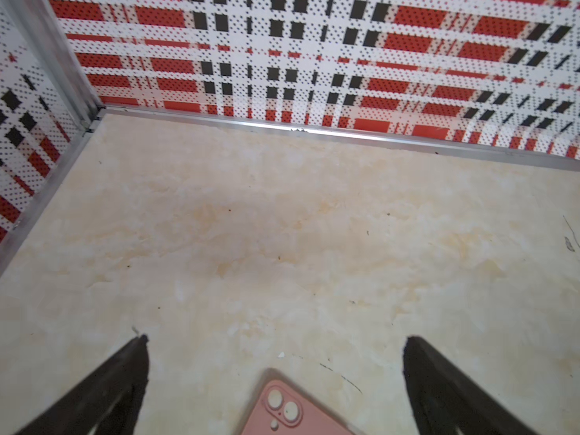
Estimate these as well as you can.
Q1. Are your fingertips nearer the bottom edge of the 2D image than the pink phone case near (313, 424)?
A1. no

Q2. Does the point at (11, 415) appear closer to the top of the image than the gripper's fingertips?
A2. no

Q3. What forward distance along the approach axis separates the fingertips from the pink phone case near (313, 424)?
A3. approximately 7.3cm

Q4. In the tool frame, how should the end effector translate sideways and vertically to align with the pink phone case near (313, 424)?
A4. right 3.7cm, then down 19.9cm

